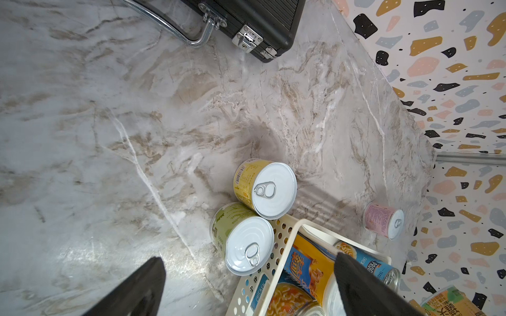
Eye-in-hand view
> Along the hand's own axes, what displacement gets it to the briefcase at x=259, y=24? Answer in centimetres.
The hand-frame displacement from the fingertips to the briefcase at x=259, y=24 is 1.1 cm right, 13.0 cm up and 18.9 cm forward.
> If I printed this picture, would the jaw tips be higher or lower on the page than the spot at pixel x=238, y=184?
In the picture, the jaw tips appear lower than the spot at pixel x=238, y=184.
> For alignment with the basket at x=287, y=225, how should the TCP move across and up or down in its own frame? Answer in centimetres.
The in-plane displacement from the gripper axis to the basket at x=287, y=225 amounts to 5.5 cm right and 10.3 cm down.
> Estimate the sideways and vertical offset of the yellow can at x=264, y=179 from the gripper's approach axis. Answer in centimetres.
Move the gripper 1.9 cm right and 3.4 cm down.
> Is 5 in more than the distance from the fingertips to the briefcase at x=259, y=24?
no
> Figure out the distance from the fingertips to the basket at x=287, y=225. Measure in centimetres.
It measures 17.5 cm.
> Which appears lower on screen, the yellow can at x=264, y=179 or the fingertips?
In the image, the fingertips appear lower than the yellow can at x=264, y=179.
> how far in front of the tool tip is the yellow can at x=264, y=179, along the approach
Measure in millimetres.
Around 138 mm to go.
